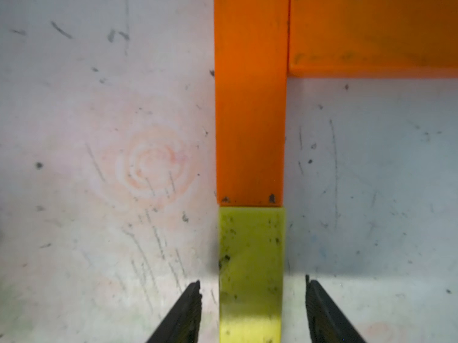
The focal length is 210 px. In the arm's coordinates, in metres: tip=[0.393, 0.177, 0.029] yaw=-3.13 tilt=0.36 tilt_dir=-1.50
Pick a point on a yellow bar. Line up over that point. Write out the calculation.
Yellow bar: pixel (251, 252)
Going straight down, the gripper lands at: (249, 290)
Gap right in the picture ≈ 0.000 m
Gap up in the picture ≈ 0.018 m
Picture right, in the arm's axes = (cos(yaw), sin(yaw)) = (cos(-3.13), sin(-3.13)) = (-1.000, -0.012)
Picture up, in the arm's axes = (-sin(yaw), cos(yaw)) = (0.012, -1.000)
Move = gap right * picture right + gap up * picture up = 0.000 * (-1.000, -0.012) + 0.018 * (0.012, -1.000) = (0.000, -0.018) m
Goal = tip + move = (0.393, 0.177) + (0.000, -0.018) = (0.393, 0.159) m
Length of the move = sqrt(0.000^2 + (-0.018)^2) = 0.018 m
Lined up before the move (within 0.02 m)? 0.018 < 0.02, so yes
